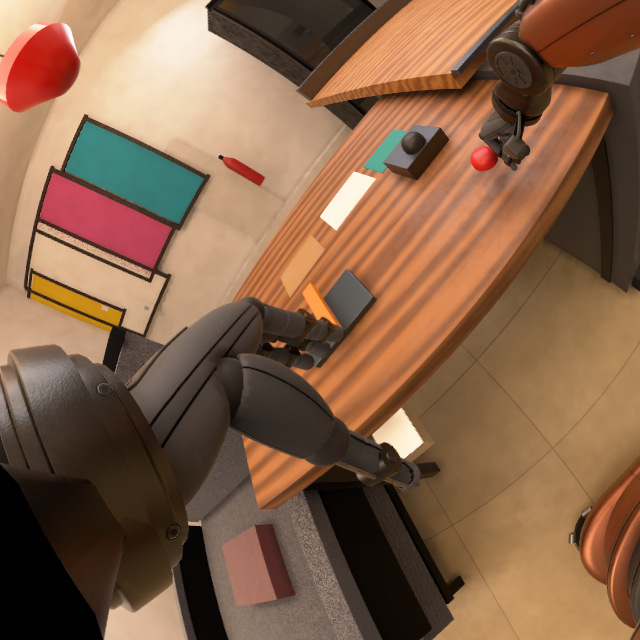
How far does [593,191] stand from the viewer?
0.478 m

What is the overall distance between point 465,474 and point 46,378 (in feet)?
4.143

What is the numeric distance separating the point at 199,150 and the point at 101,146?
1.099 meters

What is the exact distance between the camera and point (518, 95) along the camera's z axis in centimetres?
18.2

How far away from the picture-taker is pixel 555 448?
717 millimetres

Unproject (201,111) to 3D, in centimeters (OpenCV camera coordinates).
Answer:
(-121.3, -213.5, 226.6)

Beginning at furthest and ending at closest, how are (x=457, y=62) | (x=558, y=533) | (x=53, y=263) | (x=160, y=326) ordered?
(x=160, y=326) > (x=53, y=263) > (x=558, y=533) > (x=457, y=62)

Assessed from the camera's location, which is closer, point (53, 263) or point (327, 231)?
point (327, 231)

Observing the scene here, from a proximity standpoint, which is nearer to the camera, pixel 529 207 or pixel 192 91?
pixel 529 207

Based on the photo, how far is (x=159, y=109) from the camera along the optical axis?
208.4 cm

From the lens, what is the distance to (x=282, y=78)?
230.5cm

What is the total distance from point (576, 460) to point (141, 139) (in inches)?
154.47

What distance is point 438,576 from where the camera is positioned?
673mm

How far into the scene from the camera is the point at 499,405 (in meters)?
0.954

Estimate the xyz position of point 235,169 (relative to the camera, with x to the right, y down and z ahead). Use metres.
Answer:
(-0.831, -1.479, 2.511)

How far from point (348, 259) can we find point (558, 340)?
0.895m

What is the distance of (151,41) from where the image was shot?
1.573m

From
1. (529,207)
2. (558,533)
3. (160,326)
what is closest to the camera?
(529,207)

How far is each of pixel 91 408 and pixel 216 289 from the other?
3.749 metres

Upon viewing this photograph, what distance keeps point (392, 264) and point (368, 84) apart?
748 mm

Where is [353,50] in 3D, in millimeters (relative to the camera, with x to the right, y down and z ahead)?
(185, -1490, 1108)

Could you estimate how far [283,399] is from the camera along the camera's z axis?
0.079m

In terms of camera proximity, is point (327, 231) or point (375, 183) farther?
point (327, 231)
